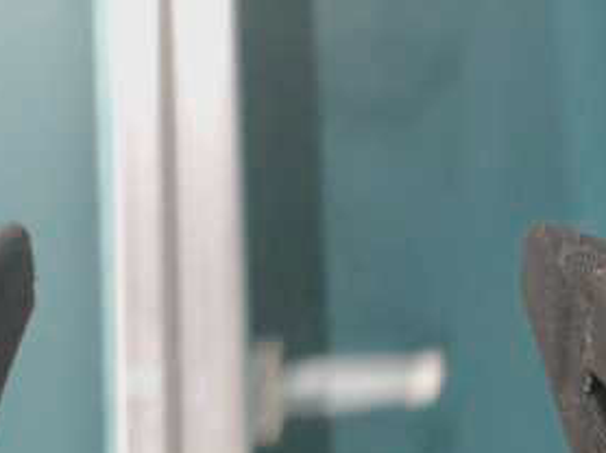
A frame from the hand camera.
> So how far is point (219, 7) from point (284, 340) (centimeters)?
8.8
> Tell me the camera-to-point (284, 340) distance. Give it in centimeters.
37.3
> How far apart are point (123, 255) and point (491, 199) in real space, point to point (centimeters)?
10.7
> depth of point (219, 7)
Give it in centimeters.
35.9
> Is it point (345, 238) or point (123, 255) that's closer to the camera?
point (123, 255)
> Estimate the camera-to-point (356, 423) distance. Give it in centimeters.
37.0
